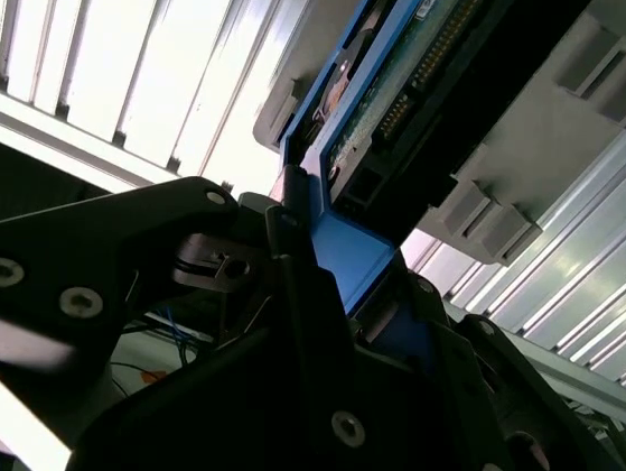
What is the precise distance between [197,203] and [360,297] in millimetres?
57

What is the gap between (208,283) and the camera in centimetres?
11.0

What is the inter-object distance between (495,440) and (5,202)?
59.32 inches

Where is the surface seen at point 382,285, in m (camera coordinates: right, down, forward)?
(0.020, 0.015, 0.132)

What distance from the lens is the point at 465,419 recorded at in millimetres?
75

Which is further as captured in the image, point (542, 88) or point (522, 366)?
point (542, 88)

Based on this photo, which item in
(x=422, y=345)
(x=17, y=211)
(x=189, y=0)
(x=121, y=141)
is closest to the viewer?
(x=422, y=345)

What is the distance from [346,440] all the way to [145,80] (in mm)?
278

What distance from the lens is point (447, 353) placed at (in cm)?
9.1

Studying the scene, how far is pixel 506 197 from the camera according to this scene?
314 mm

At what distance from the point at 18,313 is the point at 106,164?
10.95 inches

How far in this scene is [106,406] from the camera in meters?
0.067

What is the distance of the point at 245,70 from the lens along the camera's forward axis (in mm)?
279

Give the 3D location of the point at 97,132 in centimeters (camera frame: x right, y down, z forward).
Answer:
(-14.7, -7.0, 29.9)

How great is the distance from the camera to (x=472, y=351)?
0.097 metres

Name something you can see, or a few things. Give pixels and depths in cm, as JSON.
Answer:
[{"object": "blue rail", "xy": [351, 254], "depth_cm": 12.8}]

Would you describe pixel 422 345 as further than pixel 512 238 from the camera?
No

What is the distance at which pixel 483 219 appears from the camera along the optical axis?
0.973 feet
